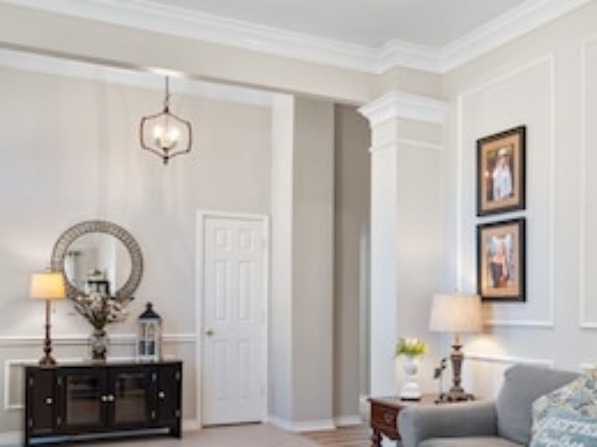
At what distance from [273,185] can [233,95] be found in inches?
38.2

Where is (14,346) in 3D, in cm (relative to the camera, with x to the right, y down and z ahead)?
(-249, 112, 646)

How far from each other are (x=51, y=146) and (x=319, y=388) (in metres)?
3.39

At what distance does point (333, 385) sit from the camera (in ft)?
24.0

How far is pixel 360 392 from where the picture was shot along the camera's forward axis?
758cm

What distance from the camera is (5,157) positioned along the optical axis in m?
6.60

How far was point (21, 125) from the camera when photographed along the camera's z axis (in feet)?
21.9

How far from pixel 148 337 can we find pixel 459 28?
3.90 metres

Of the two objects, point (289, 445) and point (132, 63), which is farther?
point (289, 445)

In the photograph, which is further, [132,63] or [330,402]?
[330,402]

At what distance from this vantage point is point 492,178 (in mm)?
4808

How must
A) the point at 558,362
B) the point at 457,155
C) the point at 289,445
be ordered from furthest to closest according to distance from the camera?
1. the point at 289,445
2. the point at 457,155
3. the point at 558,362

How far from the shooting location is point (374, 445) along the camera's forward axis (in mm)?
4657

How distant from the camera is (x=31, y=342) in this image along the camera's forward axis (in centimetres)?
649

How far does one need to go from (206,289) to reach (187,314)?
314mm

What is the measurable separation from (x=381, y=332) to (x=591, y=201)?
6.05 ft

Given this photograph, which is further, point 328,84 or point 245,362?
point 245,362

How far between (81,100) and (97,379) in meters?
2.56

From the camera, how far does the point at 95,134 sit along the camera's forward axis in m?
6.94

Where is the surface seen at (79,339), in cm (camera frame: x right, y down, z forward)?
(-198, 109, 662)

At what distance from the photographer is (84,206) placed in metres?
6.83

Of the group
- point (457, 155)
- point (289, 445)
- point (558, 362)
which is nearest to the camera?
point (558, 362)

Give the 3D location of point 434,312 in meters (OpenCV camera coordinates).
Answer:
(0.91, 0.60, 4.66)
